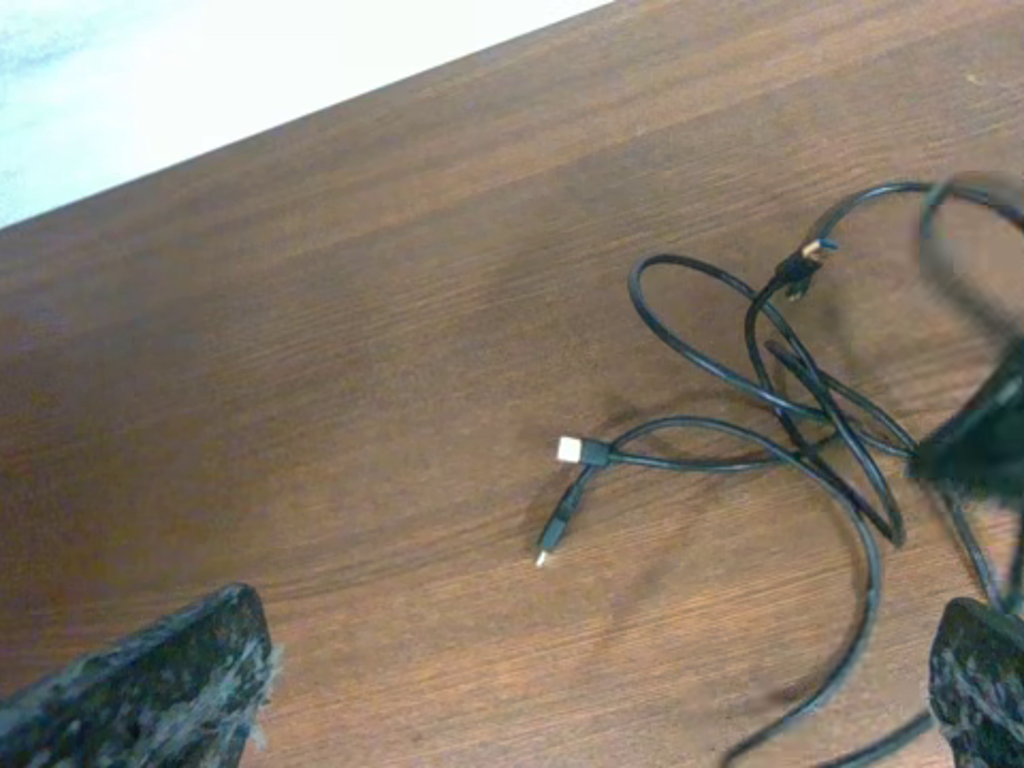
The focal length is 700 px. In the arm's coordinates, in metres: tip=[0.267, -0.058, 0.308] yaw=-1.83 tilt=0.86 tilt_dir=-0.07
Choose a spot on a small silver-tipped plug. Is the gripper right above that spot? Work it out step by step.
Small silver-tipped plug: pixel (570, 451)
Where the gripper would land: (731, 658)
Error right in the image ≈ -0.093 m
Error up in the image ≈ 0.121 m
Image right, in the arm's axes = (cos(yaw), sin(yaw)) = (cos(-1.83), sin(-1.83)) = (-0.256, -0.967)
Image up, in the arm's axes = (-sin(yaw), cos(yaw)) = (0.967, -0.256)
Move = error right × image right + error up × image up = -0.093 × (-0.256, -0.967) + 0.121 × (0.967, -0.256) = (0.141, 0.059) m
New position = tip + move = (0.267, -0.058) + (0.141, 0.059) = (0.408, 0.001) m
Length of the move = √(0.141² + 0.059²) = 0.153 m
Lined up (within 0.02 m)? 0.153 ≥ 0.02, so no
